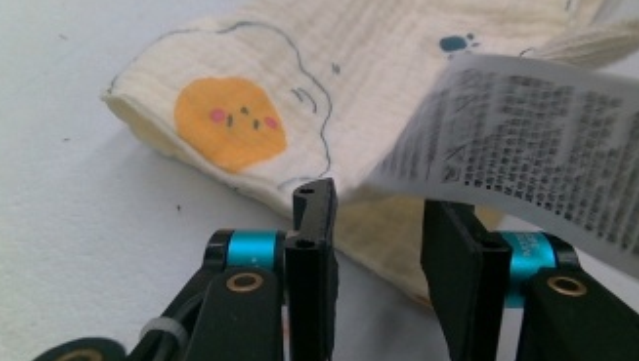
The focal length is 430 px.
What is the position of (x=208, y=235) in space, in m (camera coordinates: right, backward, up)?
(-0.036, -0.141, -0.018)

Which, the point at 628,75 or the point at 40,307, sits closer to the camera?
the point at 40,307

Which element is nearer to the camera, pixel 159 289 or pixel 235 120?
pixel 159 289

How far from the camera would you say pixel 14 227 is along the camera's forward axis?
5.80 inches

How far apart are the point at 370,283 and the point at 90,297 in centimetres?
8.5

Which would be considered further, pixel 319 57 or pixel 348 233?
pixel 319 57

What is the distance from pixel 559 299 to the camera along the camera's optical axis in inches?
2.49

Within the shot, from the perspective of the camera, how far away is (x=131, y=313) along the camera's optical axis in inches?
5.01

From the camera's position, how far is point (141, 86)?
0.472 ft

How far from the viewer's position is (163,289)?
0.131m

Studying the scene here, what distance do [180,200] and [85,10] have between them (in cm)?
13.1

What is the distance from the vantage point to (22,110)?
0.179 metres

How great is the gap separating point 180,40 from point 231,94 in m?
0.028

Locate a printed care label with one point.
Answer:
(589, 157)

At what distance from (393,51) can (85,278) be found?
145 millimetres

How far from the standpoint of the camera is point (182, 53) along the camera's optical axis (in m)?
0.155

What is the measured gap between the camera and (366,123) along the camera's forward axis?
0.162 meters

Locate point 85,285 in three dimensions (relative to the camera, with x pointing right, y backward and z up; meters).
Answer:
(-0.073, -0.133, -0.033)
